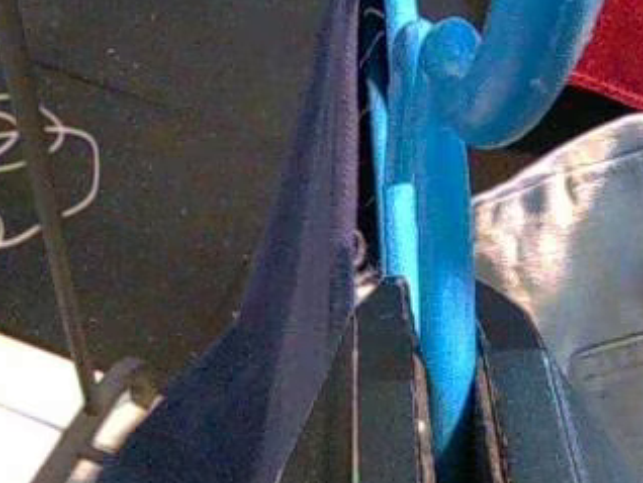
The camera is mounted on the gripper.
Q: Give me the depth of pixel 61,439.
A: 820 millimeters
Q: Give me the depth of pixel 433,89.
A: 76 millimeters
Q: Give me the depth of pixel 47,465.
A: 806 millimeters
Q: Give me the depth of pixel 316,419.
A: 76 millimeters
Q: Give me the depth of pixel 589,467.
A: 70 millimeters
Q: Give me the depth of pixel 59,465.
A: 810 millimeters
